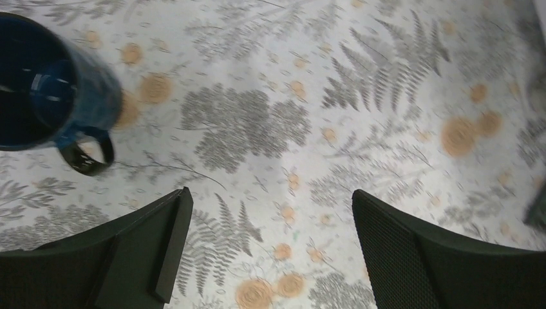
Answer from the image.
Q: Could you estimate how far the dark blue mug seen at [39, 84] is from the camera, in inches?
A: About 9.9 in
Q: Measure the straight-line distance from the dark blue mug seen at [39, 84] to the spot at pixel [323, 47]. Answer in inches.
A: About 10.7 in
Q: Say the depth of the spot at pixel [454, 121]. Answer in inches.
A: About 12.3 in
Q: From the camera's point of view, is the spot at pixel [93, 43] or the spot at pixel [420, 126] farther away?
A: The spot at pixel [420, 126]
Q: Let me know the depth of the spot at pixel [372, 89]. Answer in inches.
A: About 11.7 in
